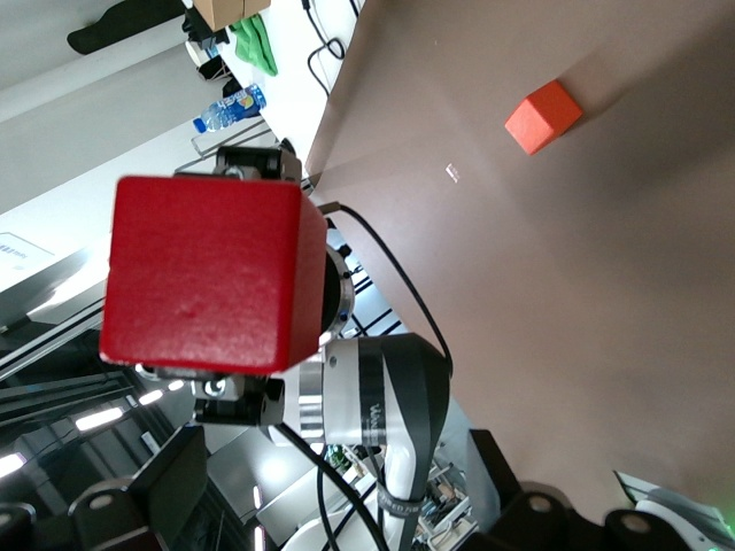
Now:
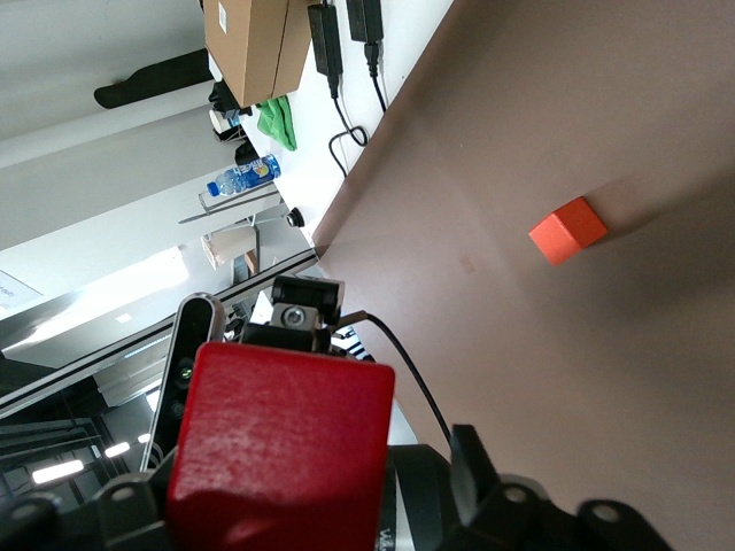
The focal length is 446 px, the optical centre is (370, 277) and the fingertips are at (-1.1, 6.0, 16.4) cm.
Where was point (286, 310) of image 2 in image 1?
[225, 170]
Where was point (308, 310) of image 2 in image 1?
[247, 169]
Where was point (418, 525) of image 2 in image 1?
[406, 401]
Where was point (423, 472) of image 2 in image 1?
[408, 354]
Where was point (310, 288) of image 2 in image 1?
[253, 154]
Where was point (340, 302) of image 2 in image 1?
[286, 170]
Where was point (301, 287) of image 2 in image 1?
[244, 154]
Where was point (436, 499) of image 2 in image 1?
[417, 374]
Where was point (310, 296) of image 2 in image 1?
[253, 162]
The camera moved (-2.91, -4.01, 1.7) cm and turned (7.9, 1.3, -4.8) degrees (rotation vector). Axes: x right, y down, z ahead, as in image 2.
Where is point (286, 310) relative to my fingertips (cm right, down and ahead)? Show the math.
Match in image 1: (225, 170)
Lens distortion: small
Without the rotation = (225, 170) rotated by (-7.9, -1.3, 4.8) degrees = (224, 221)
Disparity in y = 221 - 310 = -89 px
Pixels from centre = 221 - 277 = -56 px
Depth = (focal length * move down - pixels from centre * move ahead) / disparity = (446 * (-4.01) - (-56) * 1.7) / (-89) = (-1788.46 - (-95.2)) / (-89) = -1693.26 / (-89) = 19.0 cm
Right of the camera = (x - centre x) * depth / focal length = (286 - 370) * 19.0 / 446 = -3.6 cm
Down from the camera = (y - centre y) * depth / focal length = (310 - 277) * 19.0 / 446 = 1.4 cm
Offset = (right, down, depth) - fingertips = (-3.6, 1.4, 19.0) - (-1.1, 6.0, 16.4) = (-2.5, -4.6, 2.6) cm
Between the fingers? no
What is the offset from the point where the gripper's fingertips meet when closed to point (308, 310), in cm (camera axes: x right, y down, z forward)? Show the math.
Match in image 1: (247, 169)
Lens distortion: small
Without the rotation = (247, 169) rotated by (-7.9, -1.3, 4.8) degrees = (246, 222)
Disparity in y = 222 - 310 = -88 px
Pixels from centre = 222 - 277 = -55 px
Depth = (focal length * move down - pixels from centre * move ahead) / disparity = (446 * (-4.01) - (-55) * 1.7) / (-88) = (-1788.46 - (-93.5)) / (-88) = -1694.96 / (-88) = 19.3 cm
Right of the camera = (x - centre x) * depth / focal length = (308 - 370) * 19.3 / 446 = -2.7 cm
Down from the camera = (y - centre y) * depth / focal length = (310 - 277) * 19.3 / 446 = 1.4 cm
Offset = (right, down, depth) - fingertips = (-2.7, 1.4, 19.3) - (-1.1, 6.0, 16.4) = (-1.6, -4.6, 2.9) cm
Between the fingers? no
